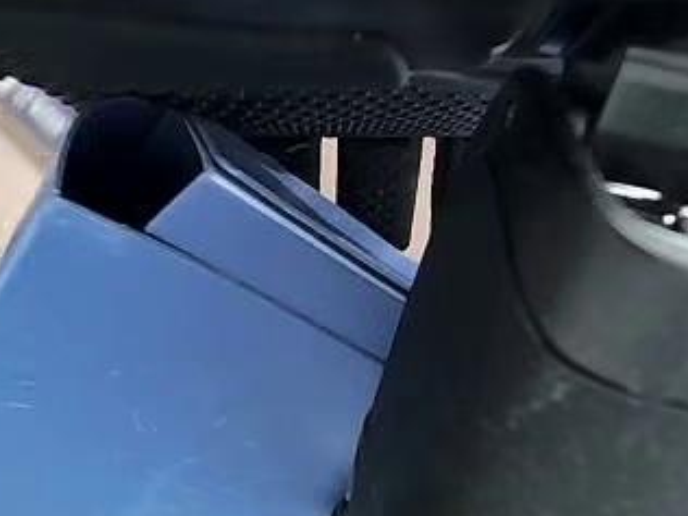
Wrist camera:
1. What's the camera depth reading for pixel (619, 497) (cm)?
7.5 cm.
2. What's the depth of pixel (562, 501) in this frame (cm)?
7.7 cm.
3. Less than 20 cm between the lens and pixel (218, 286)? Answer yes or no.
Yes.
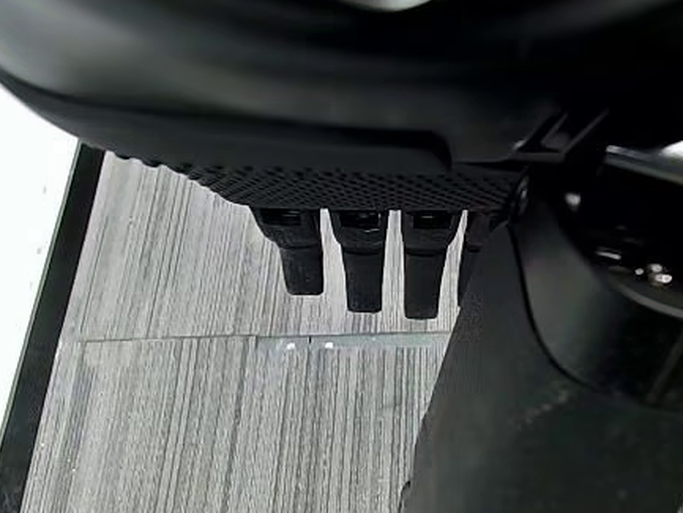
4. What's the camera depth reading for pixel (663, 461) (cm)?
6.6 cm.
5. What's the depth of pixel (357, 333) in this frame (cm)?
63.9 cm.
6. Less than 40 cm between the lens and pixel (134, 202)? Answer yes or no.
No.
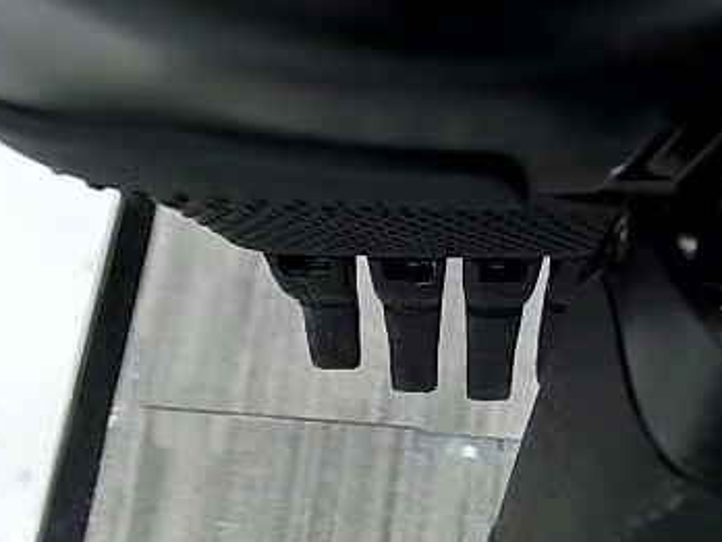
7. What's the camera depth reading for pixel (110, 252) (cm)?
72.0 cm.
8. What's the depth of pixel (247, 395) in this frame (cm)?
63.8 cm.
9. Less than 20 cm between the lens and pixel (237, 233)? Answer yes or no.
Yes.
